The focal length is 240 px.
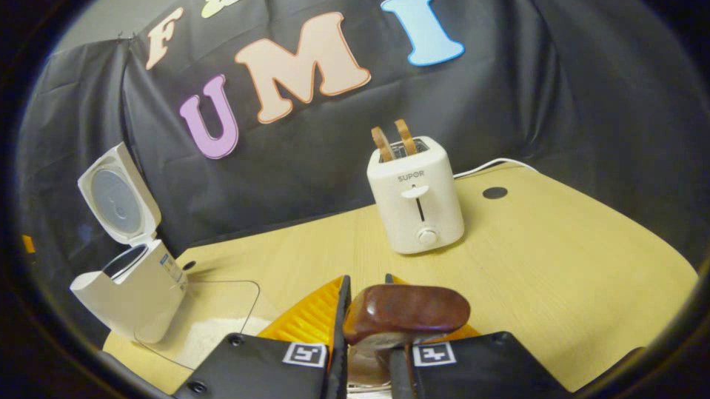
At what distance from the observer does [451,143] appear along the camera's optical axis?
57.2 centimetres

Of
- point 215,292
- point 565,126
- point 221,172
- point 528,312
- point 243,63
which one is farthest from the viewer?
point 221,172

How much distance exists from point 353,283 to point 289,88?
23.57 inches

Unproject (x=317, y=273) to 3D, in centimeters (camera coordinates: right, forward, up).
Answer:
(-6.5, 39.3, -14.7)

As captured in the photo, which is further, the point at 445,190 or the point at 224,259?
the point at 224,259

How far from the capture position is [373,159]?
1.306 ft

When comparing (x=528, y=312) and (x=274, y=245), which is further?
(x=274, y=245)

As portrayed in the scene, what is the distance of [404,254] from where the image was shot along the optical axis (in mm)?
357

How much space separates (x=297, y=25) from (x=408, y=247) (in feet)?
2.455

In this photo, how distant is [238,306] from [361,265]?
241mm

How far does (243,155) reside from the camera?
2.278ft

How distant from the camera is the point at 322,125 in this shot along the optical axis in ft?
2.073

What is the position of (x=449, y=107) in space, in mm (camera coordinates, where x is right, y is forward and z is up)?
(246, 541, 270)

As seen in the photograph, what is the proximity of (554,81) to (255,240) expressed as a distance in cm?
103.8

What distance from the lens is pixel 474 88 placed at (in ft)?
1.651

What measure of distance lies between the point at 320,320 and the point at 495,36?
78.9 centimetres

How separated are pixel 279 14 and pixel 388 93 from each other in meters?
0.490

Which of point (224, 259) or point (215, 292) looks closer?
point (215, 292)

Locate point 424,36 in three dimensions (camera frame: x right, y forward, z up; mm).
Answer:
(186, 488, 509)

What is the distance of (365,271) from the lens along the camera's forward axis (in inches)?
14.12

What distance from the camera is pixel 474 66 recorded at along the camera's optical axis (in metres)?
0.483

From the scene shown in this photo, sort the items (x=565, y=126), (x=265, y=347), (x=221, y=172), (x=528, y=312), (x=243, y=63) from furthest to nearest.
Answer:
(x=221, y=172), (x=243, y=63), (x=565, y=126), (x=528, y=312), (x=265, y=347)

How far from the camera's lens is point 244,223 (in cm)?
78.8
